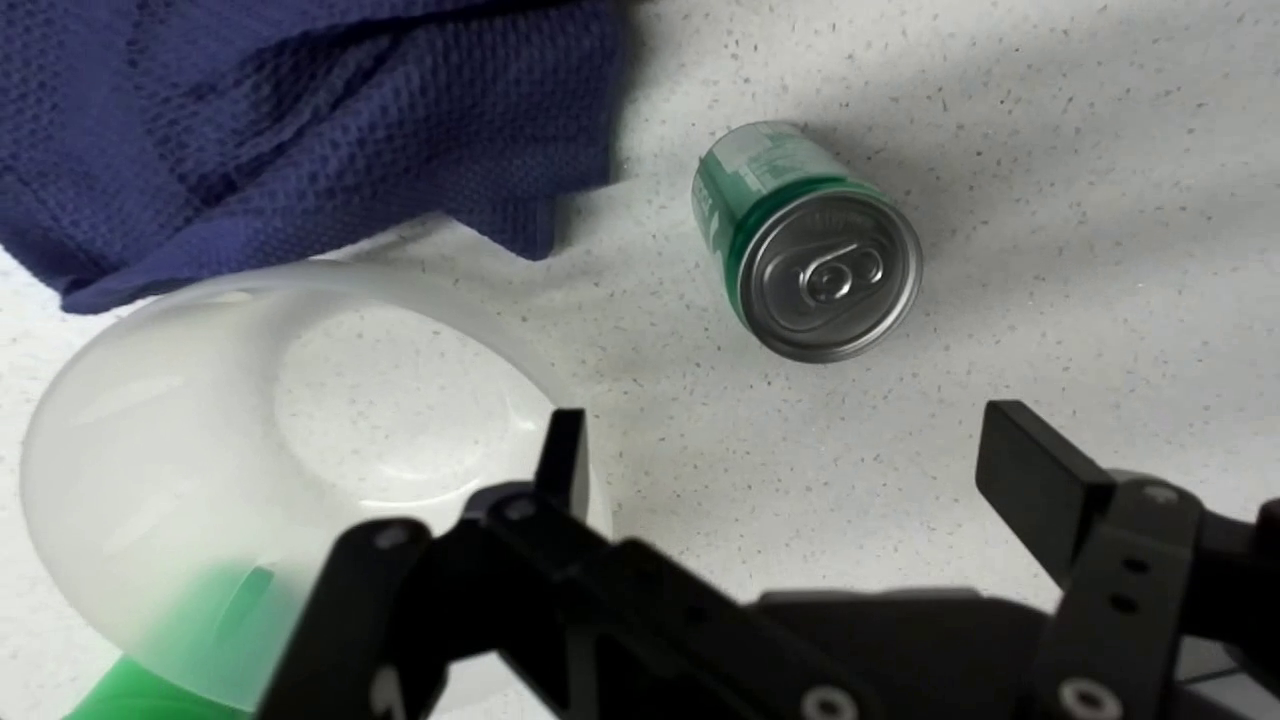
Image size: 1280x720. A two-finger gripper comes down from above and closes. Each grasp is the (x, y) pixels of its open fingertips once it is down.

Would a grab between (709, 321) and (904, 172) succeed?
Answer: Yes

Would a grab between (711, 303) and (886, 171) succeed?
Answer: Yes

